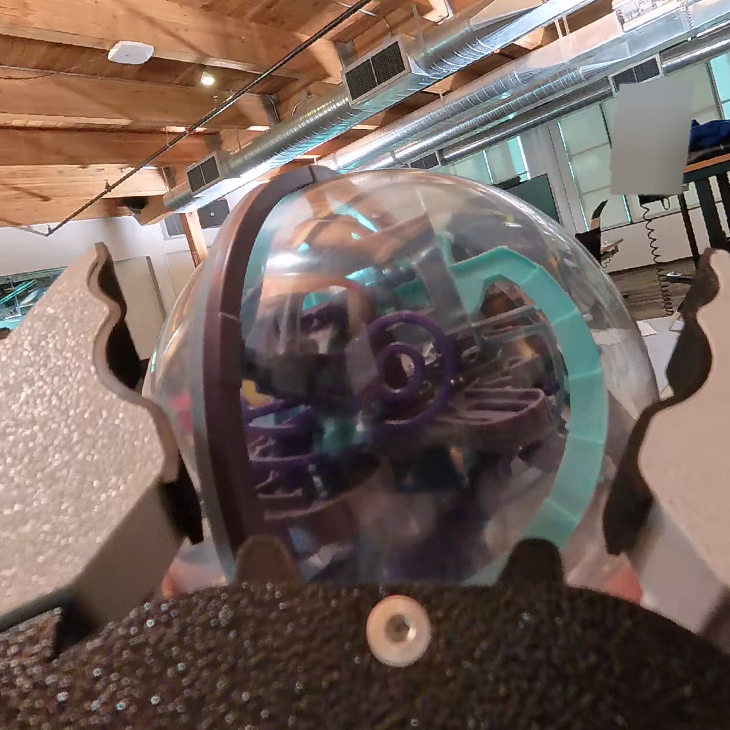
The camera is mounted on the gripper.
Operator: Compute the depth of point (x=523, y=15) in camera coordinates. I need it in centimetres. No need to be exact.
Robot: 318
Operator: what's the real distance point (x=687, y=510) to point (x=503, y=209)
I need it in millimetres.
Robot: 105
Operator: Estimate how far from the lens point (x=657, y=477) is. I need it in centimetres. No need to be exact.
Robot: 7
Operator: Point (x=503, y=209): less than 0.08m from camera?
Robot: no
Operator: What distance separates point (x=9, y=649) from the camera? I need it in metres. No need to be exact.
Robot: 0.06
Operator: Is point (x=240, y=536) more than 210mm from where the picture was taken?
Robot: no
